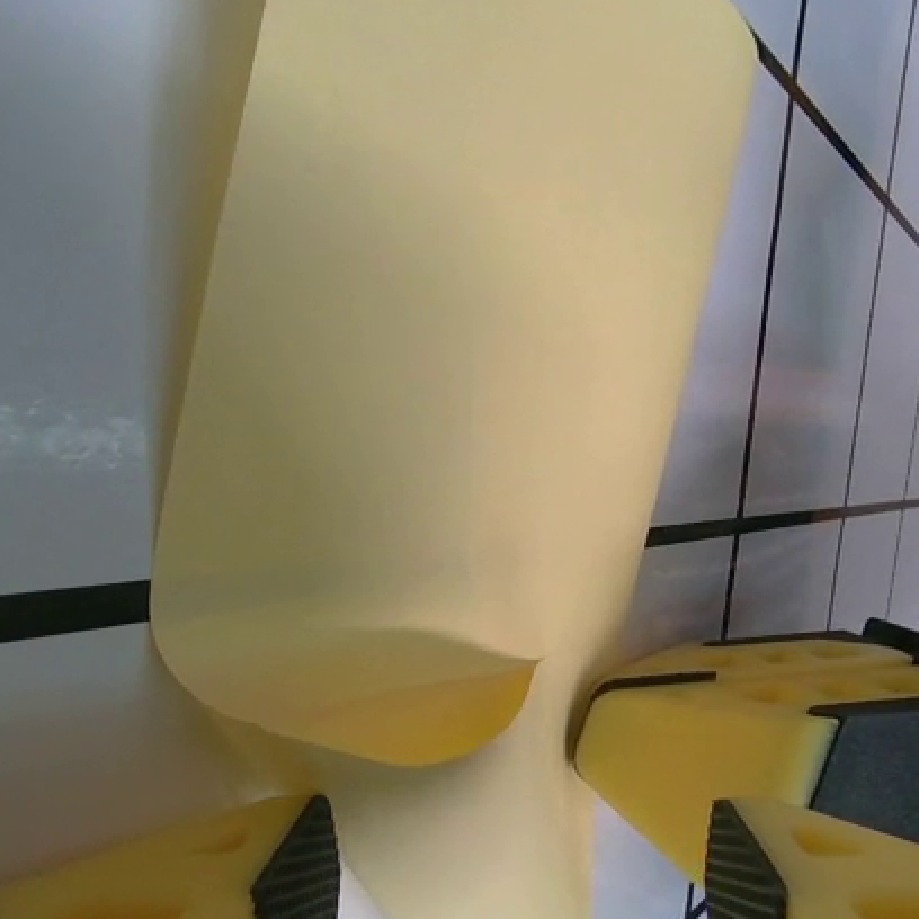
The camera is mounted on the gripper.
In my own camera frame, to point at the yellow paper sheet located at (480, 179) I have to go up.
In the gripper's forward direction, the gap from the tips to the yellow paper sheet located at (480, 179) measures 2.0 in.
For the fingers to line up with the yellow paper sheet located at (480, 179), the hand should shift 0.2 in left.
